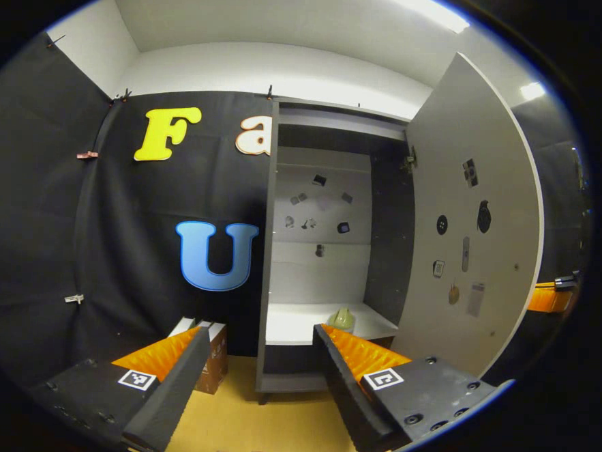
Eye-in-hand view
**Need depth of the spot at pixel (184, 276) from the camera.
1. 133 centimetres 2. 77 centimetres**
2

**Which sits in front relative to the camera, the cabinet at (333, 123) or the spot at pixel (343, 138)?
1. the spot at pixel (343, 138) 2. the cabinet at (333, 123)**
2

**Pick the nearer of the white shelf at (296, 324) and the spot at pixel (391, 191).
1. the white shelf at (296, 324) 2. the spot at pixel (391, 191)**
1

**What is the depth value of the spot at pixel (274, 257)?
1. 106 centimetres 2. 73 centimetres**
2

